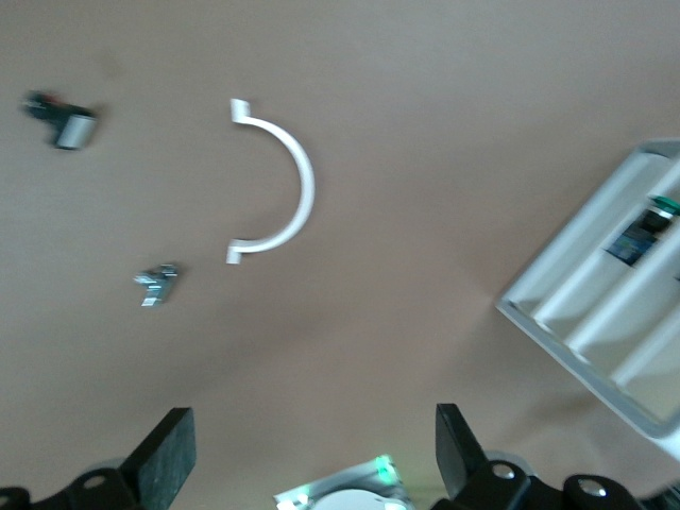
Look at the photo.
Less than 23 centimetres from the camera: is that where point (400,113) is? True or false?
False
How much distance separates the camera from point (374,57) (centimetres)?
47.3
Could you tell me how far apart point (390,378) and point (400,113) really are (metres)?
0.365
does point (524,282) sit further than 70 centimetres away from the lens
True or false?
False
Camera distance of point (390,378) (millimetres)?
599
